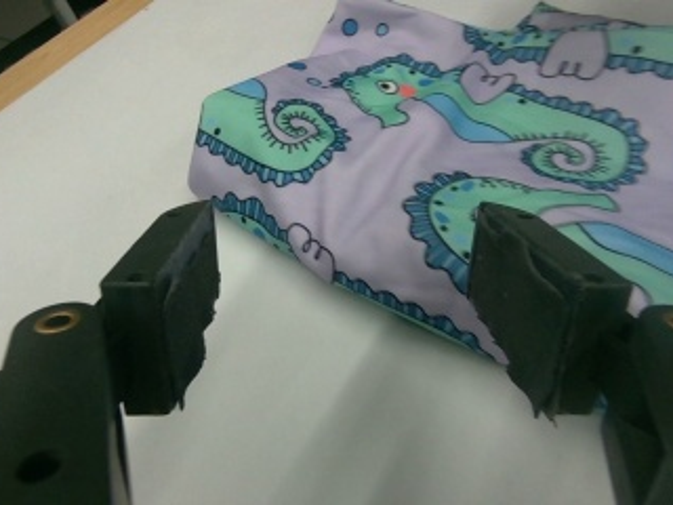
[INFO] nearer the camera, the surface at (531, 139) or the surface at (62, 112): The surface at (531, 139)
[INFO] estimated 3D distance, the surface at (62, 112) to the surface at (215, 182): 0.15 m
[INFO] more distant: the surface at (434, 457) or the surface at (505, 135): The surface at (505, 135)
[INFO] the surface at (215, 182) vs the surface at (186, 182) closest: The surface at (215, 182)
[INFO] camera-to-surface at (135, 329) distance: 0.07 m
